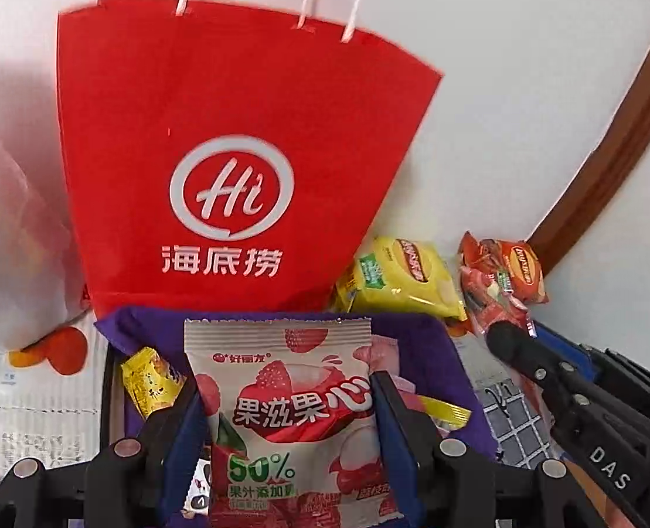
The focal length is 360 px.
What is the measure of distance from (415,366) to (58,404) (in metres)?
0.348

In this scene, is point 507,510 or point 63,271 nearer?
point 507,510

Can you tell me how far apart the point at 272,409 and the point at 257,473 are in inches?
0.82

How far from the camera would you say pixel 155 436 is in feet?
0.245

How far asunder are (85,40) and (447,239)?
51.8 cm

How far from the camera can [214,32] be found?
152 mm

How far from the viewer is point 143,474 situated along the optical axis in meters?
0.064

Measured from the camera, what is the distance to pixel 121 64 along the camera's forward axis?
0.145 m

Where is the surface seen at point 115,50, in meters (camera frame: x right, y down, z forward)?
(-0.103, -0.113, 0.138)

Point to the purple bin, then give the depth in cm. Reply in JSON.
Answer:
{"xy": [436, 348], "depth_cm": 37.6}

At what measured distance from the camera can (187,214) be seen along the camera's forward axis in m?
0.235

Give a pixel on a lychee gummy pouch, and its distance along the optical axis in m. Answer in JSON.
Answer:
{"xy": [289, 430], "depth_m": 0.101}

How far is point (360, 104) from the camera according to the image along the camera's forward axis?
208 mm

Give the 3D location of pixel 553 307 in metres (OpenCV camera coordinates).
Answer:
(0.445, 0.076, 0.595)

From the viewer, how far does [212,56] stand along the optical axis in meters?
0.162

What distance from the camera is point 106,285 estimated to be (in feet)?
0.834

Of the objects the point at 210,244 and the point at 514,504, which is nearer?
the point at 514,504

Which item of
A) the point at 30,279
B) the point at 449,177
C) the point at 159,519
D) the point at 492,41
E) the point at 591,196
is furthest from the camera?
the point at 591,196

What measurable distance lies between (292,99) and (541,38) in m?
0.337
